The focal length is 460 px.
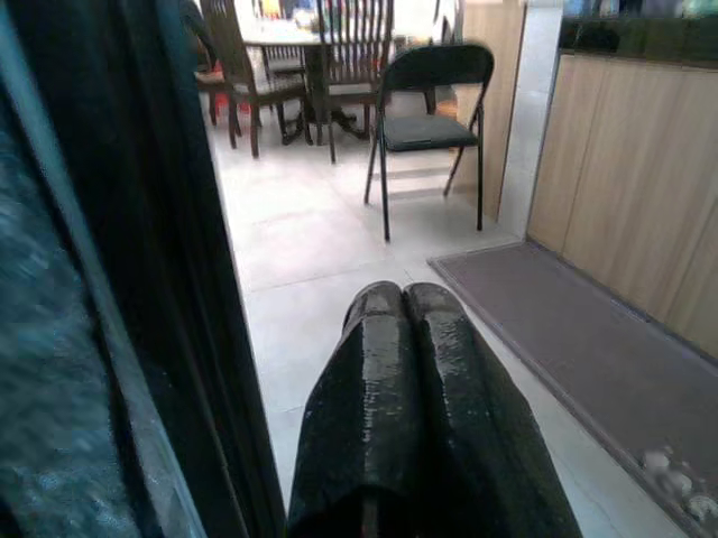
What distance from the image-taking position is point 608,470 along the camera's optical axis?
36.99 inches

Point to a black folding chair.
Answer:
[432, 94]

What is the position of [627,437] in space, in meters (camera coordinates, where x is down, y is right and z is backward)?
(0.384, 0.591, -0.999)

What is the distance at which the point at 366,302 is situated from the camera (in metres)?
0.087

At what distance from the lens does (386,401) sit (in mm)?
60

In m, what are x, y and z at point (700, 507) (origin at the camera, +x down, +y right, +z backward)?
(0.471, 0.659, -0.882)

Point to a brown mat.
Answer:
(560, 337)

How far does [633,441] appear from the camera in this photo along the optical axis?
0.991m

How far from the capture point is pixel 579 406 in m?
1.068

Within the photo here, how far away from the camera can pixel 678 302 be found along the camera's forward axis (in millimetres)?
1262

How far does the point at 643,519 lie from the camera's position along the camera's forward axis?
86.5 cm

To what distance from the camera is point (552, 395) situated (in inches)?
43.24
